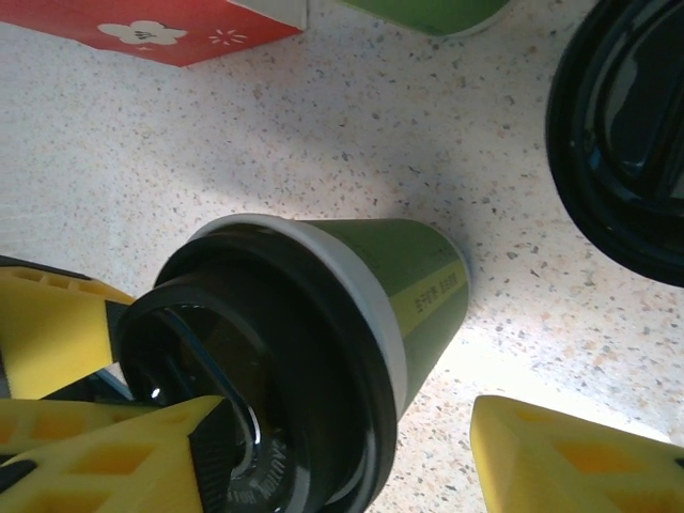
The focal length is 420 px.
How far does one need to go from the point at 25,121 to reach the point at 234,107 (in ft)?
1.014

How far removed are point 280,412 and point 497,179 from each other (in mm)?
136

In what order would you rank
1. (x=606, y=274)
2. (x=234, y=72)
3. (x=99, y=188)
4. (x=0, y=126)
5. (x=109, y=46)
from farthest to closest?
(x=0, y=126)
(x=99, y=188)
(x=234, y=72)
(x=109, y=46)
(x=606, y=274)

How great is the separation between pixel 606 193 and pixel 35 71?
48.4cm

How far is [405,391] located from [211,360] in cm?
5.3

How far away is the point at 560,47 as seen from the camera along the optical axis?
15.9 cm

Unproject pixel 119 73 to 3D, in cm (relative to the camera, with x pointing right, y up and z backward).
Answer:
(-17.2, 14.4, -31.8)

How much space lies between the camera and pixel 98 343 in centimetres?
17.3

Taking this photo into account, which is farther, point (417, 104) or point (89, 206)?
point (89, 206)

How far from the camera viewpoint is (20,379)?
16.4cm

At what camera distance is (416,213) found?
204 millimetres

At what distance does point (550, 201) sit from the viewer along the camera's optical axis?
0.170 m

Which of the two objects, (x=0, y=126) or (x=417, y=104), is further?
(x=0, y=126)

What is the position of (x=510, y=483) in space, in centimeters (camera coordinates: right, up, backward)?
(2.9, -3.9, -7.3)

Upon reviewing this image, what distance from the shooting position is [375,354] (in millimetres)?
101

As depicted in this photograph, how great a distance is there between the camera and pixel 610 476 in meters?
0.058

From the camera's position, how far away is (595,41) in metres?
0.097

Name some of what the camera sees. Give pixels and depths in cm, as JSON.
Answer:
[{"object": "lid", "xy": [246, 373], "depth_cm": 10.0}, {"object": "cup", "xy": [412, 273], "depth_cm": 14.1}]
